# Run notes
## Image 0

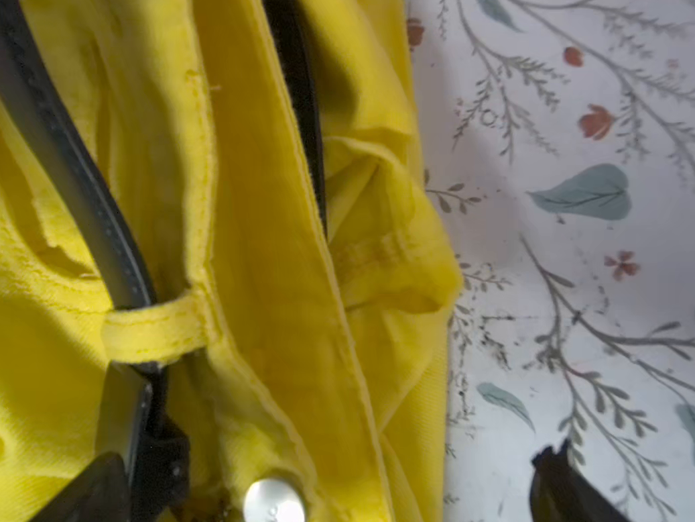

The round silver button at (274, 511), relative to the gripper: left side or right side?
Confirmed: left.
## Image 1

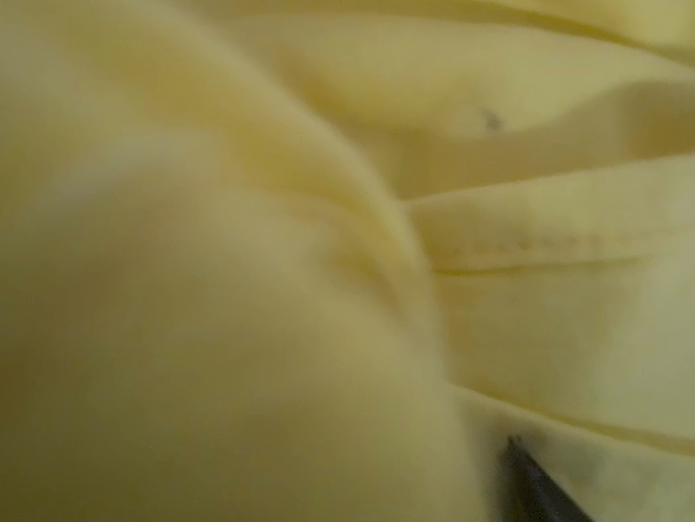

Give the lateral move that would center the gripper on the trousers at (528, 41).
Probably 3.7 centimeters to the right.
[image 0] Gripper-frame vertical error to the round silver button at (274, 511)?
Jog 2.0 centimeters down.
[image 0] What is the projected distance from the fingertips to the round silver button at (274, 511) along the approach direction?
0.7 centimeters or so.
